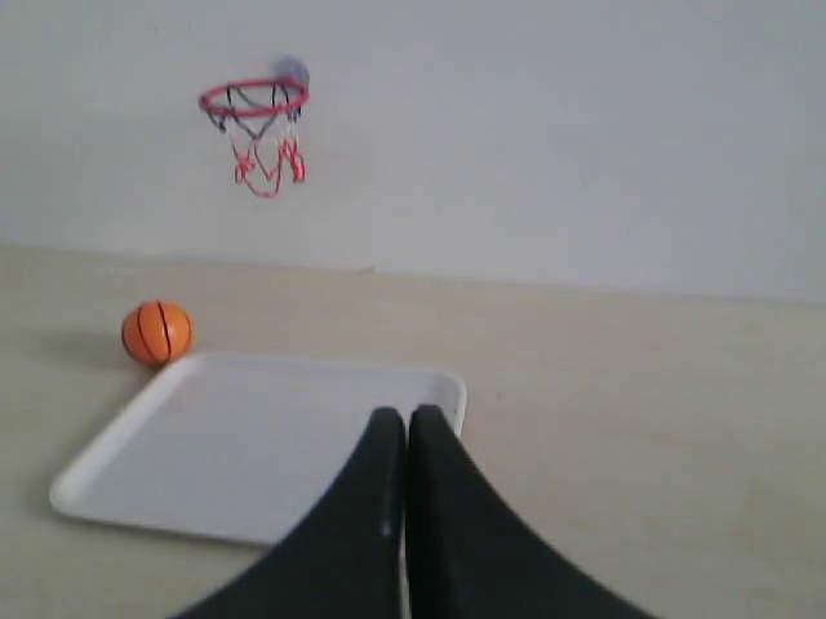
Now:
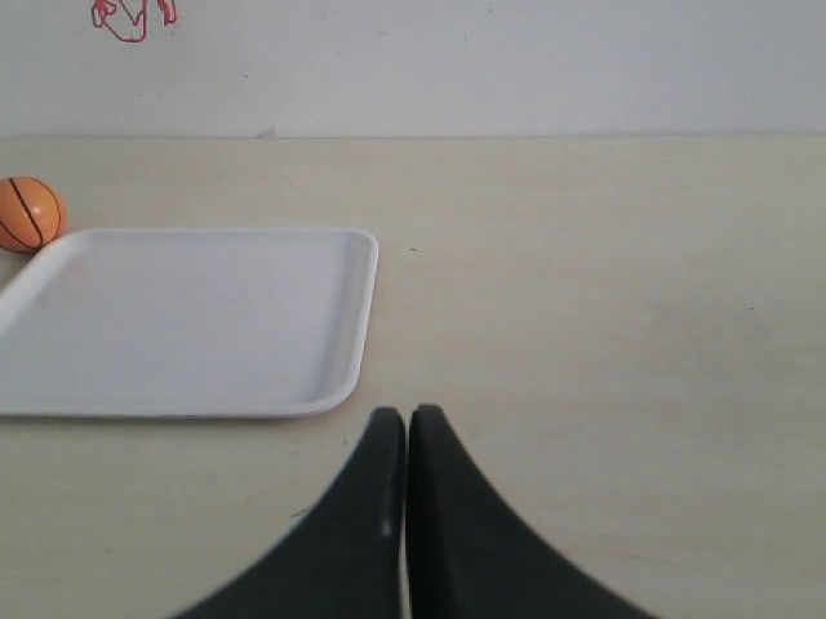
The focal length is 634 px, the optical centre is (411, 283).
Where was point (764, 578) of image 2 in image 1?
out of view
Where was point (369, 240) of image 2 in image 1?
[457, 384]
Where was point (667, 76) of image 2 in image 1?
[754, 245]
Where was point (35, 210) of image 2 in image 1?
[170, 331]
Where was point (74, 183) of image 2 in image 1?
[197, 305]
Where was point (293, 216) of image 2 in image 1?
[387, 352]
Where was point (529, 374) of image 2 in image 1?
[610, 542]
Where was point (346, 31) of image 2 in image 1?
[448, 188]
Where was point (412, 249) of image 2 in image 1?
[496, 396]
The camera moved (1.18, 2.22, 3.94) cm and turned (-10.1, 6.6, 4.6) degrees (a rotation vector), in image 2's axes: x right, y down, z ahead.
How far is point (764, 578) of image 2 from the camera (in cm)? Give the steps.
Match in image 1: out of view, so can't triangulate
Estimated depth ≈ 27.1 cm
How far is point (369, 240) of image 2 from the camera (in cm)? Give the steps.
Match in image 1: (457, 384)
Lens distortion: small
Without the rotation = (457, 384) rotated by (10.1, -6.6, -4.6) degrees = (387, 270)
Disparity in y = 270 - 240 = 30 px
Pixels from centre = 270 - 283 = -13 px
Depth = (focal length * move down - pixels from centre * move ahead) / disparity = (634 * 2.22 - (-13) * 3.94) / 30 = (1407.48 - (-51.22)) / 30 = 1458.7 / 30 = 48.6 cm
